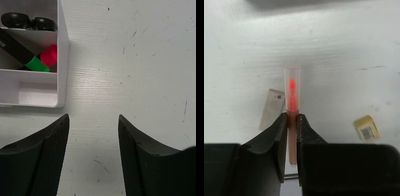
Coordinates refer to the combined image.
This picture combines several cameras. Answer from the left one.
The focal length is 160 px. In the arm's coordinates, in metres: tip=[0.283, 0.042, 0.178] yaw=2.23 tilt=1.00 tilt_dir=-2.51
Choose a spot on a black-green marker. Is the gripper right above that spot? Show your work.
Black-green marker: pixel (5, 38)
Going straight down, the gripper lands at: (93, 117)
Offset right in the image ≈ -0.115 m
Offset up in the image ≈ 0.100 m
Image right, in the arm's axes = (cos(yaw), sin(yaw)) = (cos(2.23), sin(2.23)) = (-0.612, 0.790)
Image up, in the arm's axes = (-sin(yaw), cos(yaw)) = (-0.790, -0.612)
Move = offset right × image right + offset up × image up = -0.115 × (-0.612, 0.790) + 0.100 × (-0.790, -0.612) = (-0.009, -0.152) m
New position = tip + move = (0.283, 0.042) + (-0.009, -0.152) = (0.274, -0.110) m
Distance to move = √((-0.009)² + (-0.152)²) = 0.152 m
Lined up (within 0.02 m)? 0.152 ≥ 0.02, so no
